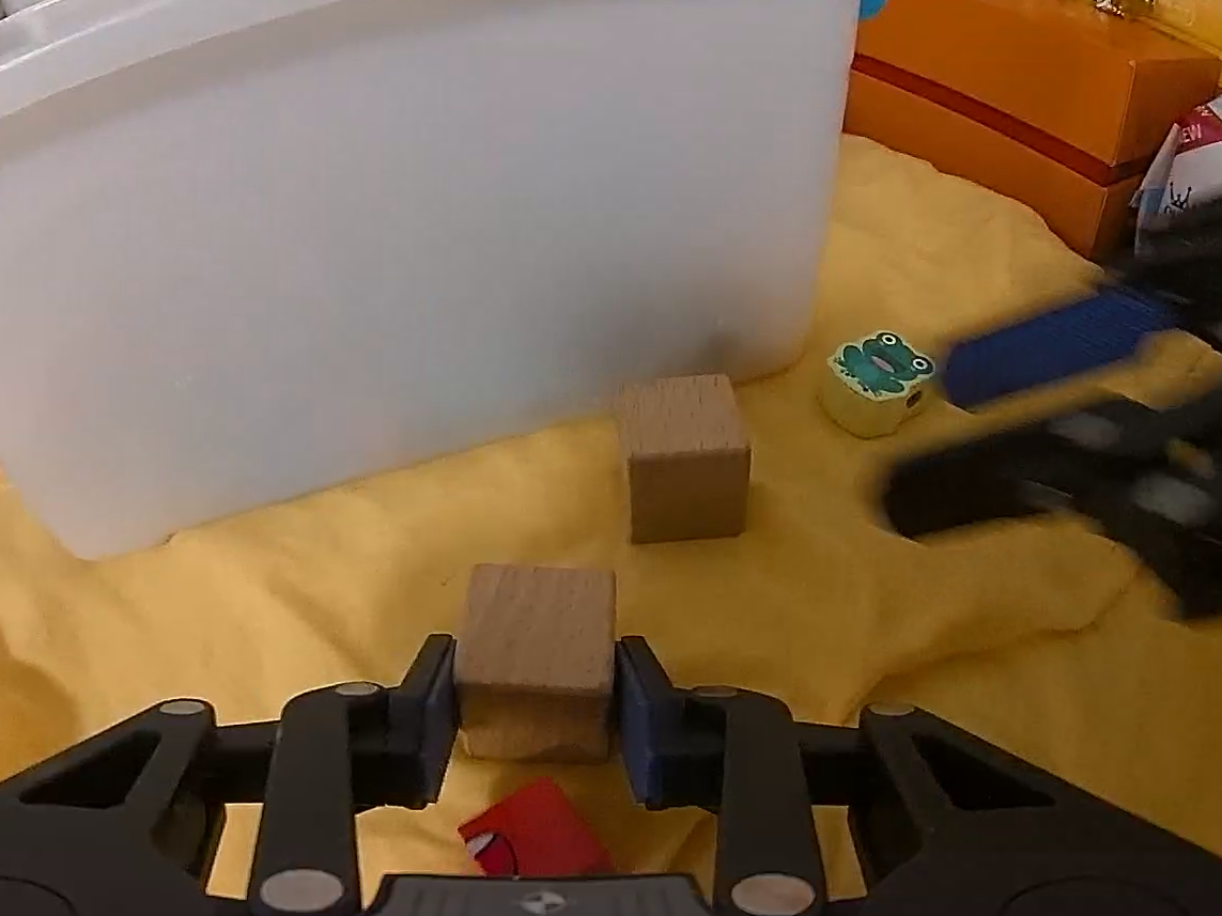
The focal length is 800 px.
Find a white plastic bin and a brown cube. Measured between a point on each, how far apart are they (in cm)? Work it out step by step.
White plastic bin: pixel (282, 210), depth ≈ 15.1 cm
Brown cube: pixel (532, 668), depth ≈ 13.3 cm
Gap across the image ≈ 10.1 cm
Depth gap = 15.1 - 13.3 = 1.8 cm
Straight-line distance = sqrt(gap across the image^2 + depth gap^2) = sqrt(10.1^2 + 1.8^2) = 10.3 cm
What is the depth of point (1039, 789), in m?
0.069
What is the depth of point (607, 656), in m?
0.134
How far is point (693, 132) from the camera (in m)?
0.166
